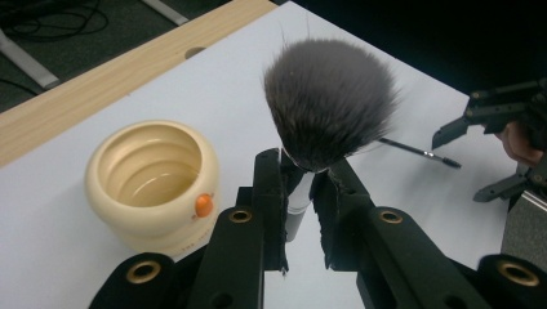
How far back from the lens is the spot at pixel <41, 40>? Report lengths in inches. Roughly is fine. The depth is 52 inches.
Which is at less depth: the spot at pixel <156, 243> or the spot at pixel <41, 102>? the spot at pixel <156, 243>
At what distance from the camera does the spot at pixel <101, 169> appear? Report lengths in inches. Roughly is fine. The depth is 9 inches.
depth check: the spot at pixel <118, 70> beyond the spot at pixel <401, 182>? Yes
